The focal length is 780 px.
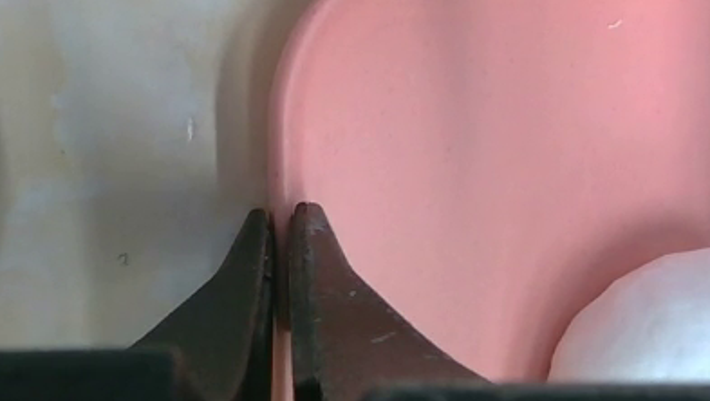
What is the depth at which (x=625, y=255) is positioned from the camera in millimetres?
195

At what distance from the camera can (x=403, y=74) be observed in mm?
159

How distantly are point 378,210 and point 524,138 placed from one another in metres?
0.04

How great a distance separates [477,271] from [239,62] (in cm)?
7.1

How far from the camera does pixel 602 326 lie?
17.8 centimetres

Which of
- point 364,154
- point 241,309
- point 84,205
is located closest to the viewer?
point 241,309

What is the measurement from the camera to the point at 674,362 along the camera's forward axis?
16.9 cm

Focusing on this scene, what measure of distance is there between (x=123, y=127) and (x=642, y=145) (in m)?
0.12

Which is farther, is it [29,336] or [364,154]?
[364,154]

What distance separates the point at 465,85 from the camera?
6.52 inches

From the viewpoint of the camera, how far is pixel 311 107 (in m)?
0.15

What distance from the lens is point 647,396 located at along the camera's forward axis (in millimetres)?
35

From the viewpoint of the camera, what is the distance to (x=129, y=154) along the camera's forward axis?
0.455ft

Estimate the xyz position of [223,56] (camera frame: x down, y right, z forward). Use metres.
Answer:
(-0.027, -0.025, 0.143)

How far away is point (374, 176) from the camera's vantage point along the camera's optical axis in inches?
6.30

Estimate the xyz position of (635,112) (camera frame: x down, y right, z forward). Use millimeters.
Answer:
(-21, 65, 188)

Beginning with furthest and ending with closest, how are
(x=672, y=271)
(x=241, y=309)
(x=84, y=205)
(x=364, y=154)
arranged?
(x=672, y=271) → (x=364, y=154) → (x=84, y=205) → (x=241, y=309)

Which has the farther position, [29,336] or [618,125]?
[618,125]

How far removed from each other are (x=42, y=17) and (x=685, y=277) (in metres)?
0.14

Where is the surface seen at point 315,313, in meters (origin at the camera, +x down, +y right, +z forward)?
(0.013, -0.005, 0.095)

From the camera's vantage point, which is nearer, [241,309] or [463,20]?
[241,309]

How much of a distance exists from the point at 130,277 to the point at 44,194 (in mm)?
22

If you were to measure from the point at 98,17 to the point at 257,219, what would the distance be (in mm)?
45
